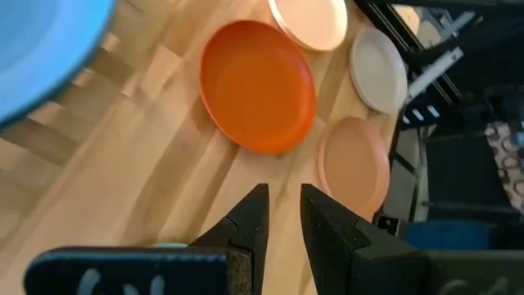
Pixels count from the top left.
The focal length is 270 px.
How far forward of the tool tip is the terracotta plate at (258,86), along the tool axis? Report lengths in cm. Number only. 32.2
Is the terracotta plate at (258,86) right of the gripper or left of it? left
